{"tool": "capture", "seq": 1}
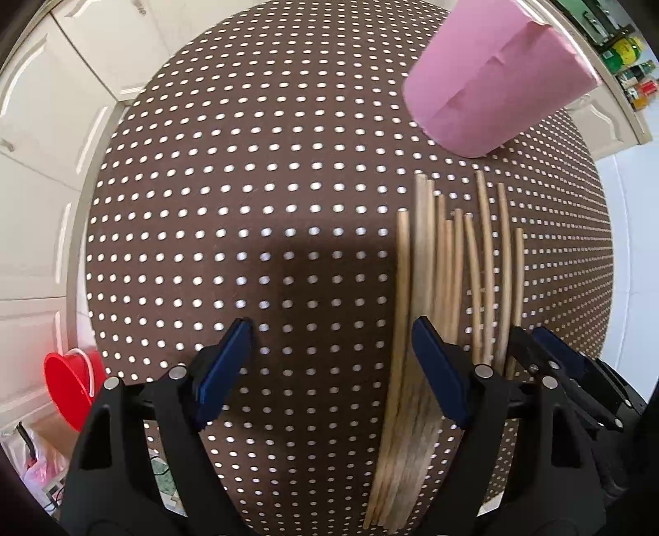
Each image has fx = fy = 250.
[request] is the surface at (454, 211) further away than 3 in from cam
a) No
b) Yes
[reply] b)
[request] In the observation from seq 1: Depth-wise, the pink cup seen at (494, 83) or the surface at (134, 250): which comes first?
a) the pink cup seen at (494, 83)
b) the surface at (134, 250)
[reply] a)
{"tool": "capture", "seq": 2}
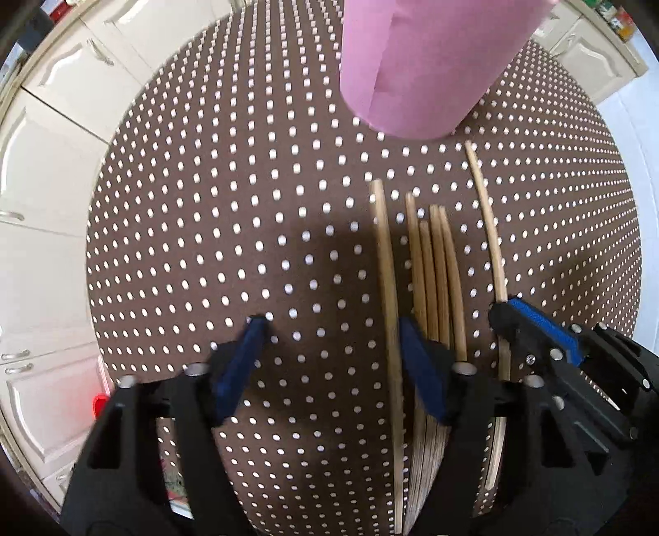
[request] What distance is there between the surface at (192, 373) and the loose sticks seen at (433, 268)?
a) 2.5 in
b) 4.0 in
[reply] b)
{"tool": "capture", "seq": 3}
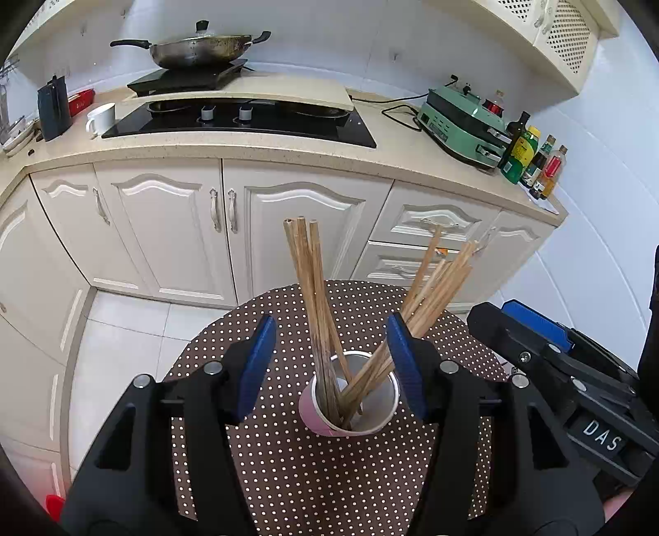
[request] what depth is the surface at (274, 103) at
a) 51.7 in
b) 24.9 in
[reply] b)
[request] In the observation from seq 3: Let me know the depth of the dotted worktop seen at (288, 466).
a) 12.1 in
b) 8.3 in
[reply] b)
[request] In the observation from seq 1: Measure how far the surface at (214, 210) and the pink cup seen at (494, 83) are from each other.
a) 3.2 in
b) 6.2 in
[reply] b)
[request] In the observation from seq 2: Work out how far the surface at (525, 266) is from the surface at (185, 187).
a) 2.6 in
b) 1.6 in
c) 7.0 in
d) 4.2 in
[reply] c)
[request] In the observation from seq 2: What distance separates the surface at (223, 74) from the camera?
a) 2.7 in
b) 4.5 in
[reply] b)
